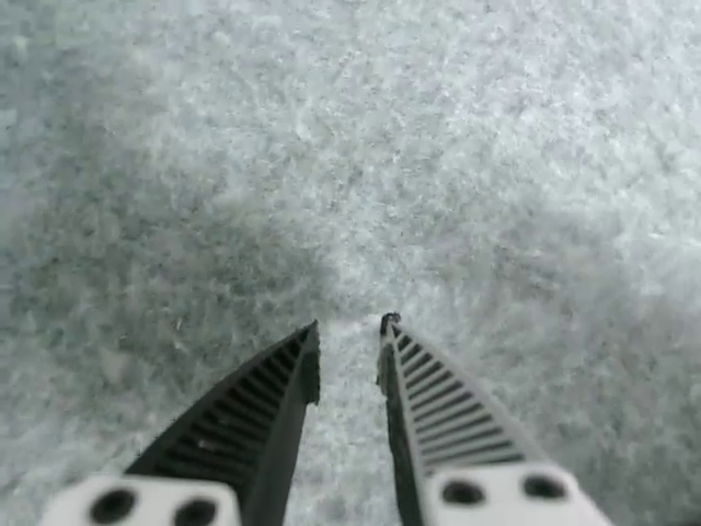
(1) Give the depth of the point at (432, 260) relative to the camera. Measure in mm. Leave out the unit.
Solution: 168
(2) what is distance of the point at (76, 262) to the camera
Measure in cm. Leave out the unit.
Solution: 14.1
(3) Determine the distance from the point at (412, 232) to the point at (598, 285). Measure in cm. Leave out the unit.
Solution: 7.4
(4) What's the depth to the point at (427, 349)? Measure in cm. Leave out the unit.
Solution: 11.5
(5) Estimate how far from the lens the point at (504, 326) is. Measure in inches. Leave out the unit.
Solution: 6.6
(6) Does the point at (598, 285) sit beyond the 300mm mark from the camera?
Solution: No
